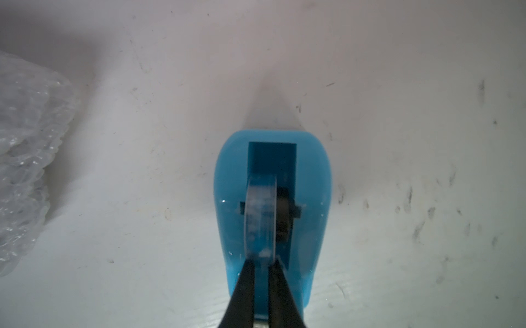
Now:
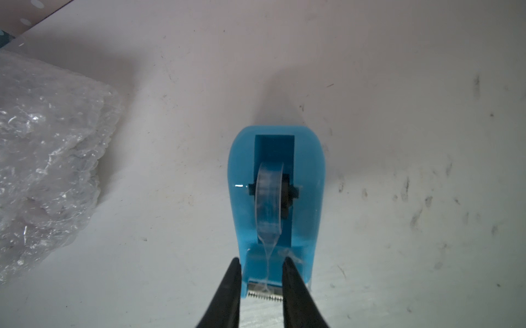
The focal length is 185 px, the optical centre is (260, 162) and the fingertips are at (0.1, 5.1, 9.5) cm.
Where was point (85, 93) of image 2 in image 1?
[20, 81]
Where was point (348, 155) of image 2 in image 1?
[348, 163]
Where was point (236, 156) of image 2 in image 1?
[225, 167]
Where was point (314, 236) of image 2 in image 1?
[316, 260]
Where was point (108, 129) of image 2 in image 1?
[57, 129]
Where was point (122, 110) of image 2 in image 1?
[77, 105]
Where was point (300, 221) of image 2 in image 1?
[301, 245]
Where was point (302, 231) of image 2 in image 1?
[303, 256]
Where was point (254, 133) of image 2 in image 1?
[247, 139]
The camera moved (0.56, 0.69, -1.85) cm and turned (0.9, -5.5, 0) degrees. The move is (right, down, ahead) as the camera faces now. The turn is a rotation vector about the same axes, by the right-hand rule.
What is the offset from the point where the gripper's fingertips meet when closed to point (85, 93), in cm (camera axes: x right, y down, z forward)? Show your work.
Match in image 1: (20, 81)
Lens distortion: small
Corrected for the turn = (20, 81) rotated by (-0.9, 5.5, 0) degrees = (64, 93)
Disparity in x = 64 - 85 = -21 px
Pixels from centre = 64 - 260 = -196 px
Depth = (focal length * move right - pixels from centre * move ahead) / disparity = (185 * 0.56 - (-196) * (-1.85)) / (-21) = (103.6 - 362.6) / (-21) = -259 / (-21) = 12.3 cm
Right of the camera: about -11.7 cm
Down from the camera: about -4.3 cm
From the fingertips = (right, down, depth) - fingertips = (-11.7, -4.3, 12.3) - (0.1, 5.1, 9.5) = (-11.8, -9.4, 2.8) cm
Between the fingers? no
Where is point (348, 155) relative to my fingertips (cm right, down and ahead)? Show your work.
Match in image 1: (348, 163)
Lens distortion: small
Corrected for the turn = (348, 163) rotated by (-0.9, 5.5, 0) degrees = (371, 166)
Disparity in x = 371 - 348 = 23 px
Pixels from centre = 371 - 260 = 111 px
Depth = (focal length * move right - pixels from centre * move ahead) / disparity = (185 * 0.56 - 111 * (-1.85)) / 23 = (103.6 - (-205.35)) / 23 = 308.95 / 23 = 13.4 cm
Right of the camera = (x - centre x) * depth / focal length = (348 - 260) * 13.4 / 185 = 6.4 cm
Down from the camera = (y - centre y) * depth / focal length = (155 - 162) * 13.4 / 185 = -0.5 cm
From the fingertips = (right, down, depth) - fingertips = (6.4, -0.5, 13.4) - (0.1, 5.1, 9.5) = (6.3, -5.6, 3.9) cm
Between the fingers? no
